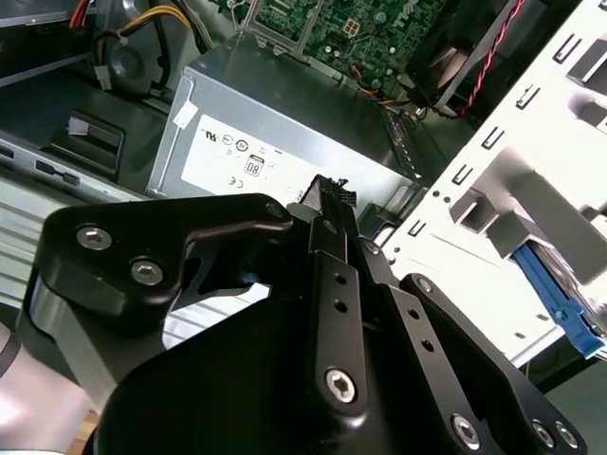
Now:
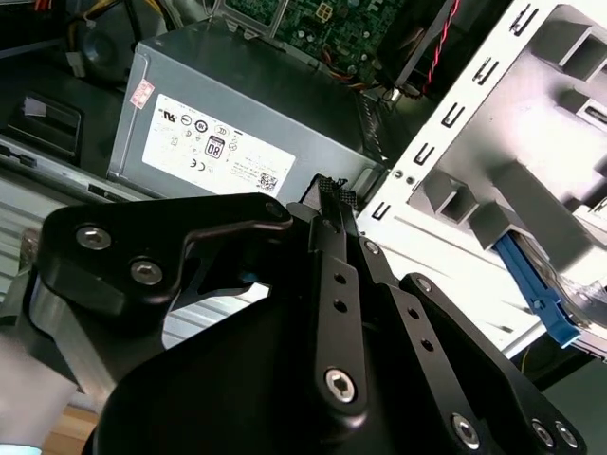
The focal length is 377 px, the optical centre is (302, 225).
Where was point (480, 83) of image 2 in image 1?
[521, 108]
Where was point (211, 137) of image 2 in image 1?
[251, 156]
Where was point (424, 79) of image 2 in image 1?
[464, 102]
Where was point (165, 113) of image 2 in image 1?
[207, 133]
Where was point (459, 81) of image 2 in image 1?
[500, 106]
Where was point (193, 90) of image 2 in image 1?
[236, 111]
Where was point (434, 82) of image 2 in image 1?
[474, 106]
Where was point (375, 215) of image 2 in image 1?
[410, 232]
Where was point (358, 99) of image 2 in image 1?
[383, 113]
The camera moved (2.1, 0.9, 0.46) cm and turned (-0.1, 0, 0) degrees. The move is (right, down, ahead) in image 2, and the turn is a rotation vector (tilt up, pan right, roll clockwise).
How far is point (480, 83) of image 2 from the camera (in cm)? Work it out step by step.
Same point in image 1: (521, 108)
Lens distortion: small
With the camera's turn undone = (521, 108) rotated by (0.1, 0, 0) degrees = (521, 107)
Shift in x = 521 − 480 = 41 px
Pixels from centre = 521 − 302 = 219 px
Depth = (focal length × move right − pixels from centre × move ahead) ÷ shift = (377 × 2.1 − 219 × 0.46) ÷ 41 = (791.7 − 100.74) ÷ 41 = 690.96 ÷ 41 = 16.9 cm
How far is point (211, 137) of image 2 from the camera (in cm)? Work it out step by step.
Same point in image 1: (251, 156)
Lens distortion: small
With the camera's turn undone = (251, 156) rotated by (0.1, 0, 0) degrees = (251, 155)
Shift in x = 251 − 211 = 40 px
Pixels from centre = 251 − 302 = -51 px
Depth = (focal length × move right − pixels from centre × move ahead) ÷ shift = (377 × 2.1 − (-51) × 0.46) ÷ 40 = (791.7 − (-23.46)) ÷ 40 = 815.16 ÷ 40 = 20.4 cm
